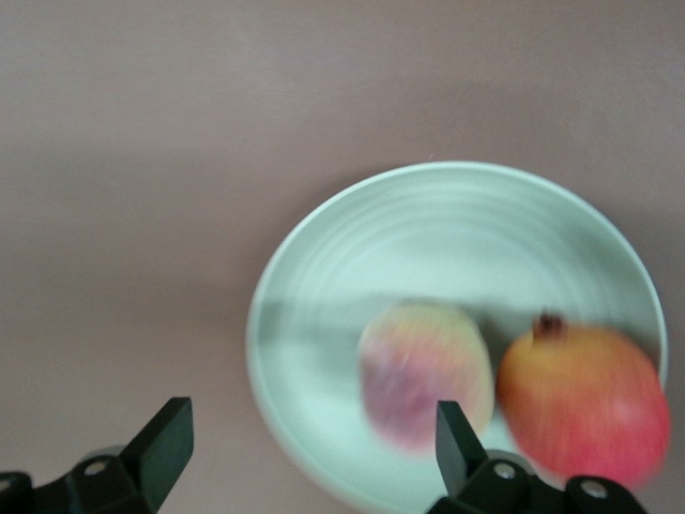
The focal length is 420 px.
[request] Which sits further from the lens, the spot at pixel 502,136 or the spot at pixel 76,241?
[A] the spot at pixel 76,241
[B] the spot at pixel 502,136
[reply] [A]
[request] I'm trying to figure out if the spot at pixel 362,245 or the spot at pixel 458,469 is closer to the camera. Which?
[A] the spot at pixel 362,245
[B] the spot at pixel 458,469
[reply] [B]
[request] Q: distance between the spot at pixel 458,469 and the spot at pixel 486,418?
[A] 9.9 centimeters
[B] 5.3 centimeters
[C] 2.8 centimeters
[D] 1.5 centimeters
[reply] [A]
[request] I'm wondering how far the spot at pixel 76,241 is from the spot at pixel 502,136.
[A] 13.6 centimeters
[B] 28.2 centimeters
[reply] [B]
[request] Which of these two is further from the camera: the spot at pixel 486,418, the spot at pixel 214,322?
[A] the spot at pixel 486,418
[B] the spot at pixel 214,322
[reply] [B]
